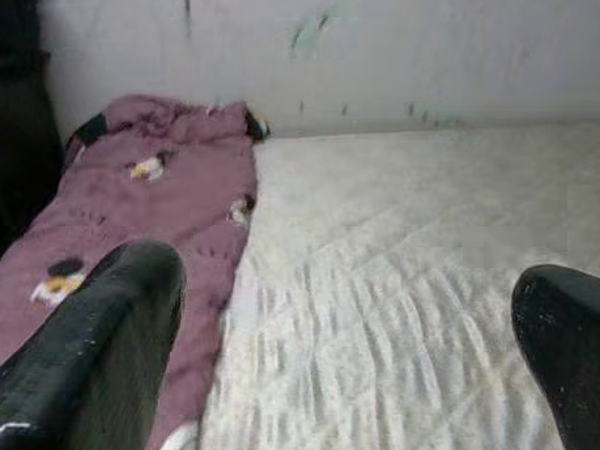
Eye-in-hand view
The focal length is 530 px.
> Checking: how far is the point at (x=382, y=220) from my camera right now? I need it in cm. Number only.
100.4
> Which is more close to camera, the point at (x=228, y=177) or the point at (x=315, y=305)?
point at (x=315, y=305)
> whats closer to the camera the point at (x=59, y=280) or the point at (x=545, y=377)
point at (x=545, y=377)
